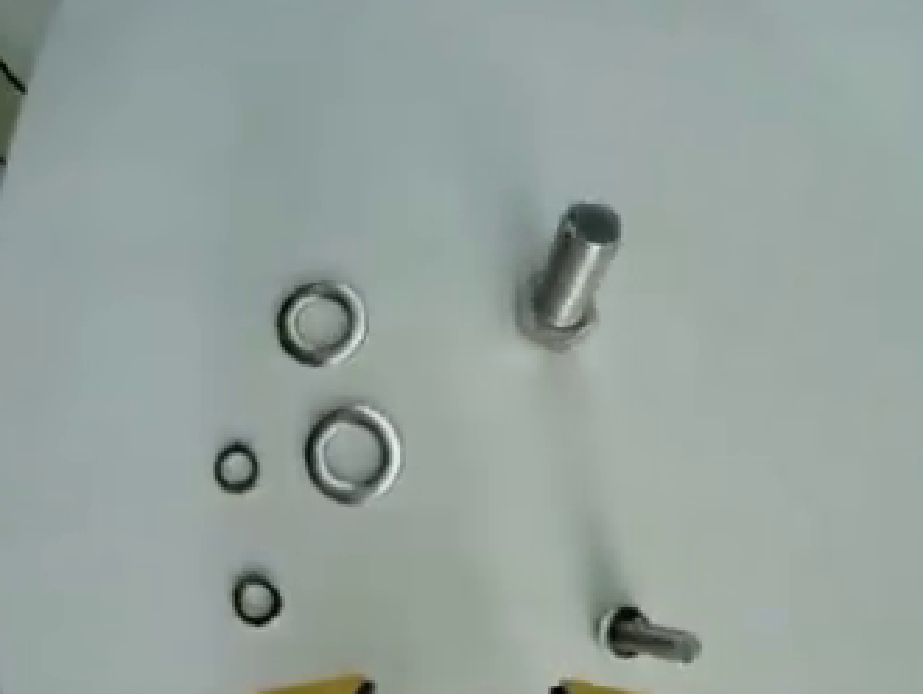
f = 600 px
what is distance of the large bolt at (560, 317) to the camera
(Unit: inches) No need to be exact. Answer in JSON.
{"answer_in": 8}
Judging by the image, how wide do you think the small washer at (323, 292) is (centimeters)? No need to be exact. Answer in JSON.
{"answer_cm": 3}
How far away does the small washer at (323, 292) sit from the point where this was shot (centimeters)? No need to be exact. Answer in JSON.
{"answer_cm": 23}
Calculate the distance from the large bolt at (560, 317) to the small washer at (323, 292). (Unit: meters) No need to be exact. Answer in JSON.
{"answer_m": 0.09}
